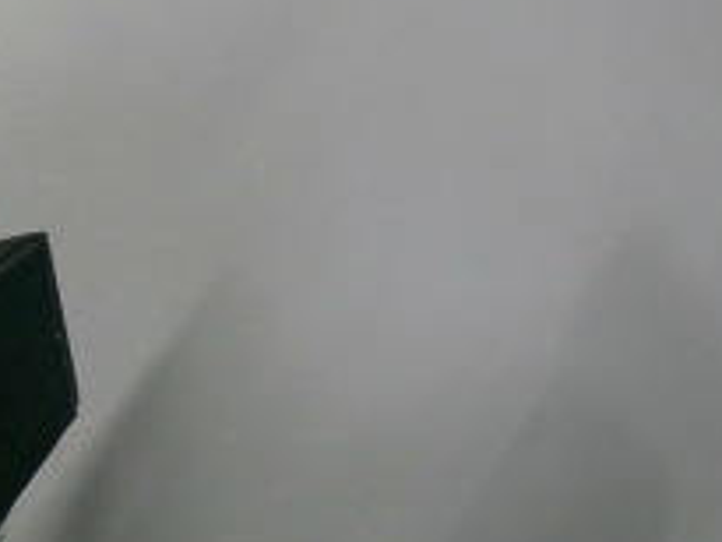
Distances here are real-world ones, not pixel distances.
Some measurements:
Distance (point (x=663, y=47), point (x=378, y=378)): 89 millimeters
point (x=378, y=378) camera depth: 117 millimeters
point (x=663, y=47) depth value: 149 millimeters
